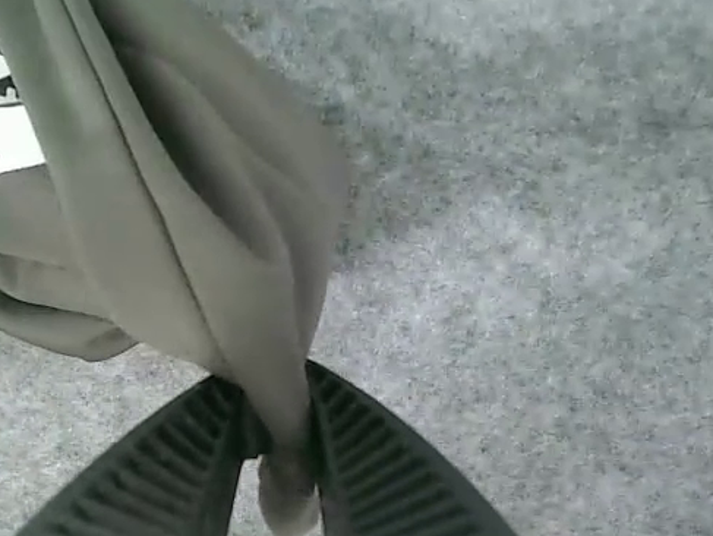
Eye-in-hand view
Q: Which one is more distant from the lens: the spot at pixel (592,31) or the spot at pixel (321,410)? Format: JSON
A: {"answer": "spot at pixel (592,31)"}
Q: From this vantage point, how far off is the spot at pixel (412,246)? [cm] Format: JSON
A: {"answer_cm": 23.4}
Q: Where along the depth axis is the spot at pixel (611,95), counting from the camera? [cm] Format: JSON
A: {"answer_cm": 22.2}
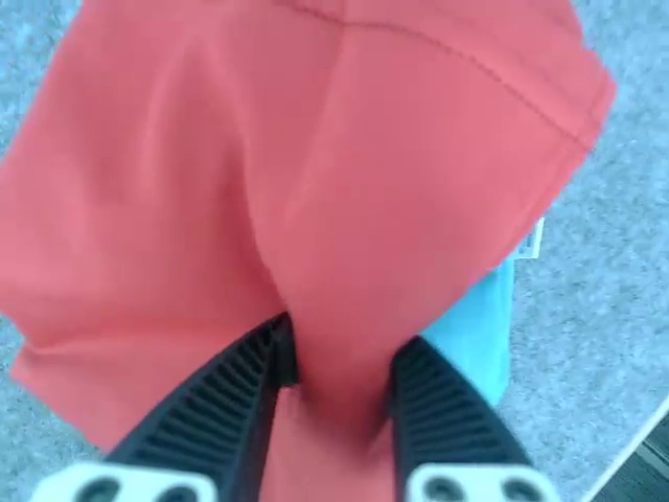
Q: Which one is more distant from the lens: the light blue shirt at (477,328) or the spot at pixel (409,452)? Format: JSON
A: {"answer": "light blue shirt at (477,328)"}
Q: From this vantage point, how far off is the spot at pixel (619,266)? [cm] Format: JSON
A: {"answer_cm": 22.0}
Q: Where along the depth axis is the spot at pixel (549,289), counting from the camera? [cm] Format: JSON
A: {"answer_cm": 21.7}
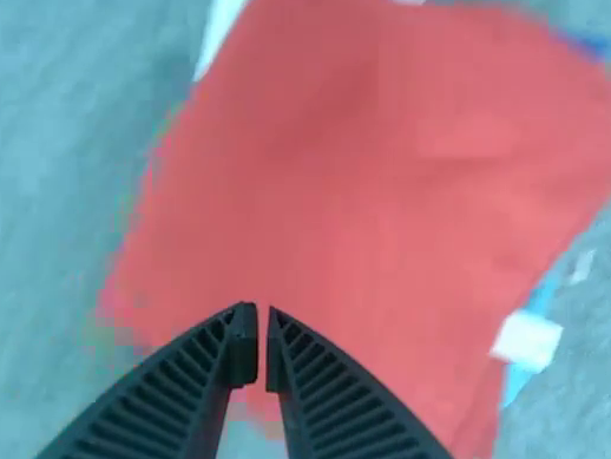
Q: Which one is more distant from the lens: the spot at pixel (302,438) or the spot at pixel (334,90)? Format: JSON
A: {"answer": "spot at pixel (334,90)"}
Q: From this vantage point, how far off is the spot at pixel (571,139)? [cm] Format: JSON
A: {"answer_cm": 22.1}
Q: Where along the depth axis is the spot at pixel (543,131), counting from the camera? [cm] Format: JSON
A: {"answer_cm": 22.0}
